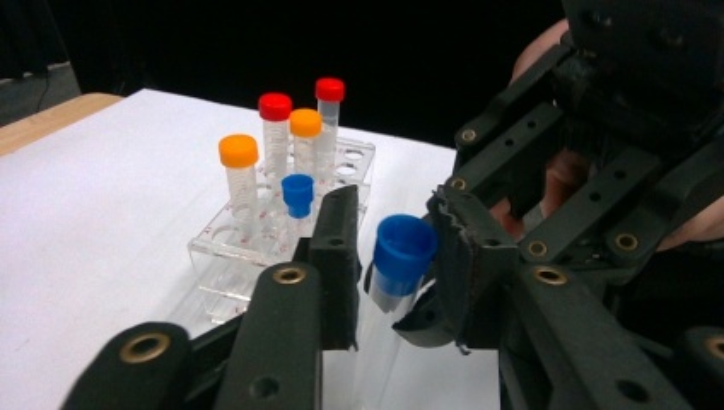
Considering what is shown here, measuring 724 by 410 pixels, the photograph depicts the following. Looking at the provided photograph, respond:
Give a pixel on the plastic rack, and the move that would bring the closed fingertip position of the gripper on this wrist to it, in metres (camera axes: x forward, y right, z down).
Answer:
(282,248), offset (0.104, -0.056, 0.017)

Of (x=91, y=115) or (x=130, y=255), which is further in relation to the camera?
(x=91, y=115)

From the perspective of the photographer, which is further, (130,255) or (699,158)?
(130,255)

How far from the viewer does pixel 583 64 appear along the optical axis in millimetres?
131

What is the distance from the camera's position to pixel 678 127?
106 mm

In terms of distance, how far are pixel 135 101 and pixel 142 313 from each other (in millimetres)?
367

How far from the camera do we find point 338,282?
0.075m

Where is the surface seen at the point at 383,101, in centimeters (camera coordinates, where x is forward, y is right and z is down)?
(94.4, 5.4, -26.5)

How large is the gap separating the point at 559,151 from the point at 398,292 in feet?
0.287

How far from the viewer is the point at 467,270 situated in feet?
0.246

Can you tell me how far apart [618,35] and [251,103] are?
3.494 ft

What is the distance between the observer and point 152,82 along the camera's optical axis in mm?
1170

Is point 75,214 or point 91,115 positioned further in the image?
point 91,115

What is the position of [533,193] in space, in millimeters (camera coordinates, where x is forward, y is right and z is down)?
(151, 70, -5)

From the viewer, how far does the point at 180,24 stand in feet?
3.329

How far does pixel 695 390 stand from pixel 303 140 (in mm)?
223

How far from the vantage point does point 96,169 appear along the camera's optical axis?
375mm

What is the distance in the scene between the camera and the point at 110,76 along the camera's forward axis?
1.211 m

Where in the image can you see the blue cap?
(403, 246)
